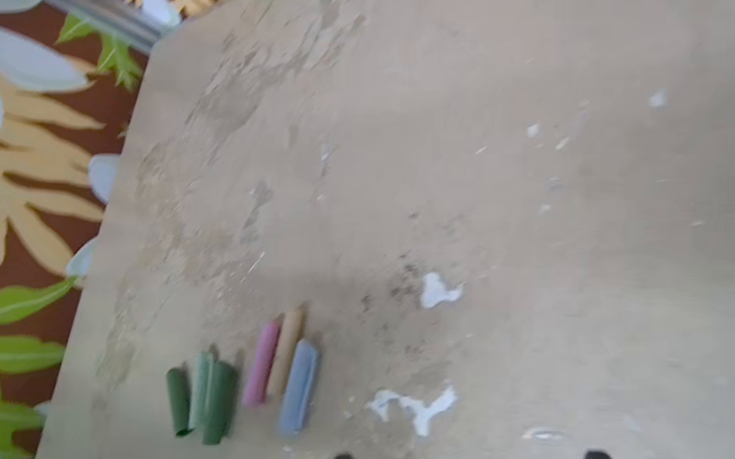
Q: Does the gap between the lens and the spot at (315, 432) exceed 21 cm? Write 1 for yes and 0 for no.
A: 1
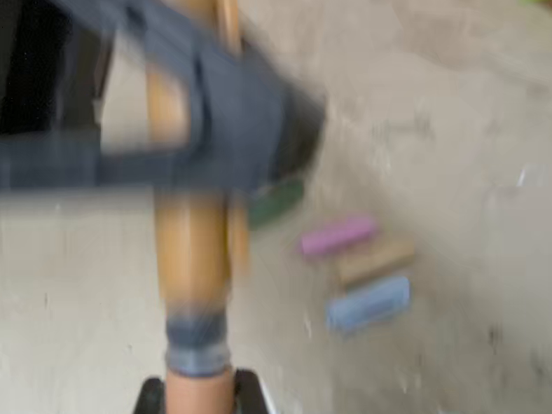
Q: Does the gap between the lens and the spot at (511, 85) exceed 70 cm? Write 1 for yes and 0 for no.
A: 0
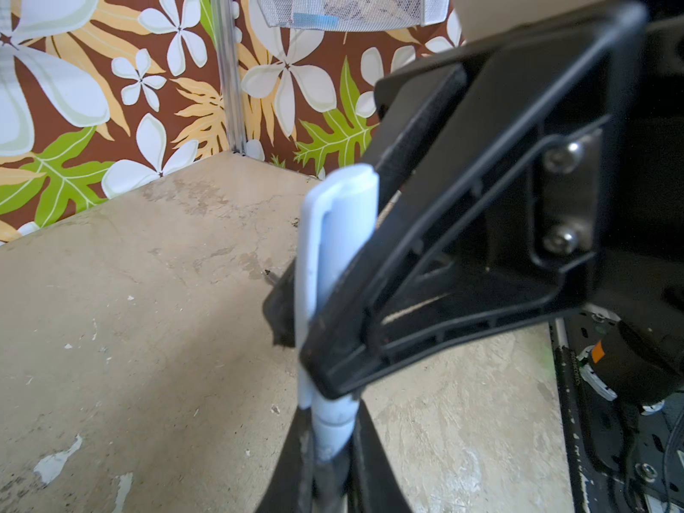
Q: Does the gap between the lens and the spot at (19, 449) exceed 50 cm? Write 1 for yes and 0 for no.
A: 0
